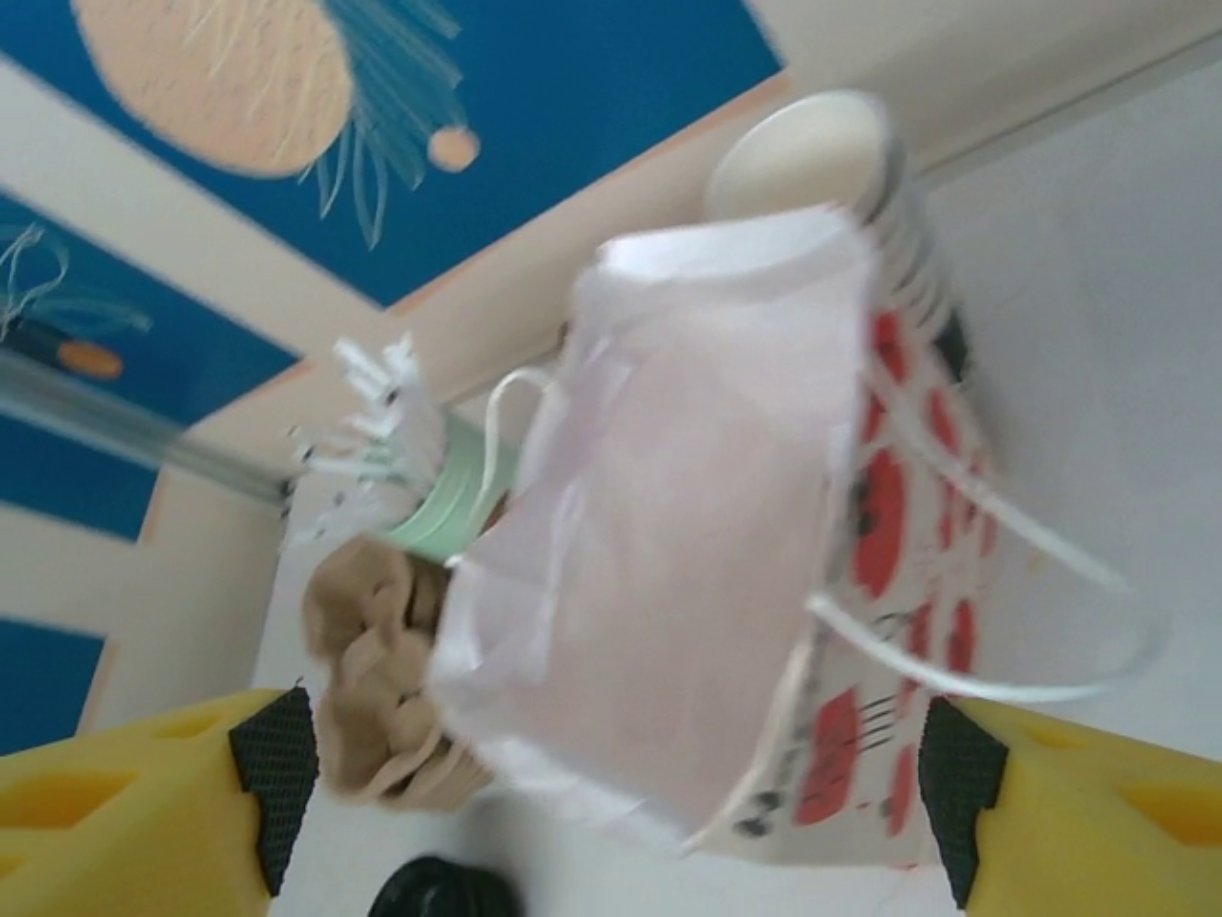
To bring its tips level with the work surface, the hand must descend 14.4 inches.
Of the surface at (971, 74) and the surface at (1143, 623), the surface at (971, 74) is higher.
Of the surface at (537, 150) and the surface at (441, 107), the surface at (537, 150) is lower.
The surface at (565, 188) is 5.4 inches above the work surface.
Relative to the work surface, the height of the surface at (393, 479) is 7.3 inches.
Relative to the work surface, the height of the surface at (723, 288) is 9.7 inches.
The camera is 17.6 inches above the work surface.
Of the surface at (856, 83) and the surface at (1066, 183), the surface at (1066, 183) is lower.
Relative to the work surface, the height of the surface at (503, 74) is 9.4 inches.
